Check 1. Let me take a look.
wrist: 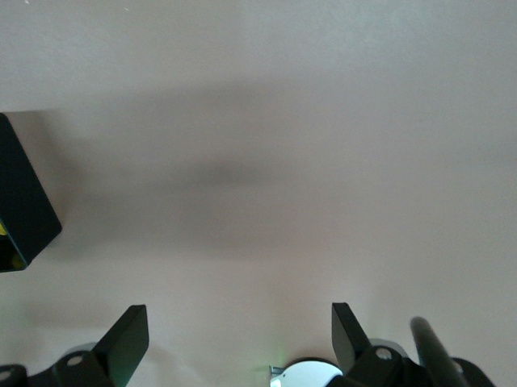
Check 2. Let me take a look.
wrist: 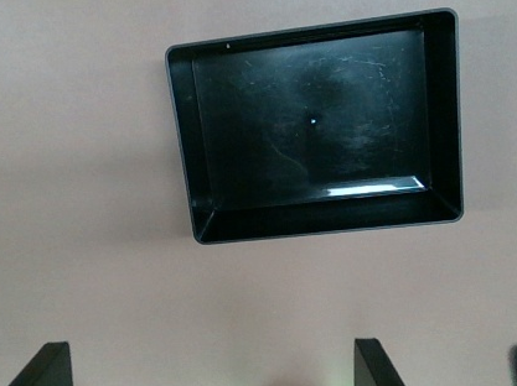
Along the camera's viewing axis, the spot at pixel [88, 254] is 72 centimetres out.
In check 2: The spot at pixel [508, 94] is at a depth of 62 centimetres.
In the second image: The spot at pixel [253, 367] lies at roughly 76 centimetres from the camera.
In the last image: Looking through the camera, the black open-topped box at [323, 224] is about 61 centimetres away.
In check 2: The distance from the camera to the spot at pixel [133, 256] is 72 centimetres.
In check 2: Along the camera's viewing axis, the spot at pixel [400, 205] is 63 centimetres out.
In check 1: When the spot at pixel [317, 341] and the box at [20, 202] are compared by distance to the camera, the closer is the box at [20, 202].
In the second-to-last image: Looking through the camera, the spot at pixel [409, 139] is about 45 centimetres away.
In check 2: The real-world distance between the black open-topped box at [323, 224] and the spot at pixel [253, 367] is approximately 29 centimetres.
